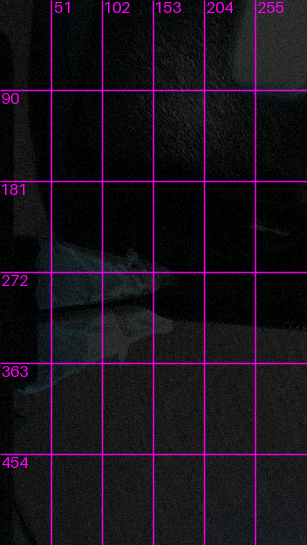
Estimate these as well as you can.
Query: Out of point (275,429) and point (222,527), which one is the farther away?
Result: point (222,527)
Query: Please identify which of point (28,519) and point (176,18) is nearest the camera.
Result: point (176,18)
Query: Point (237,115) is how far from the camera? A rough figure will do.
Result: 21 cm
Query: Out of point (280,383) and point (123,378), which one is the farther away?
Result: point (123,378)
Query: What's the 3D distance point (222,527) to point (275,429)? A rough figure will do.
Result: 13 cm
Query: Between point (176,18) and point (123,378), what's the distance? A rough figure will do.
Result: 34 cm
